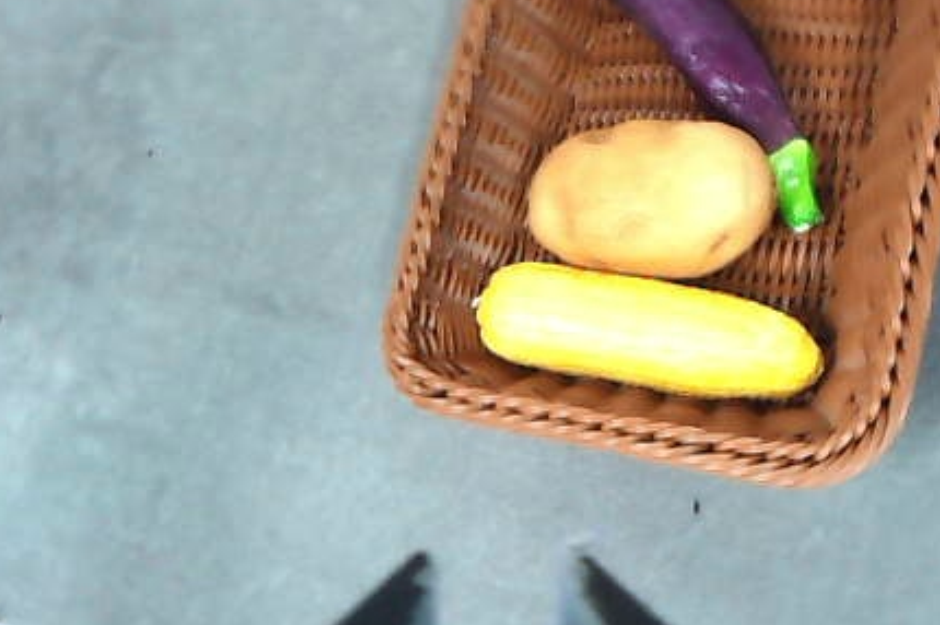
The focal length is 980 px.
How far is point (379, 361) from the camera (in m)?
0.451
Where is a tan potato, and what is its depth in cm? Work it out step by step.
Pixel: (643, 197)
Opposite edges: (530, 198), (772, 198)
Size in pixels = 772 - 530 = 242 px
Real size ≈ 8.9 cm
Distance = focal length · real size / size in pixels = 980 · 8.9 / 242 = 36.0 cm
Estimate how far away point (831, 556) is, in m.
0.371
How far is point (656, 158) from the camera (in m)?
0.349
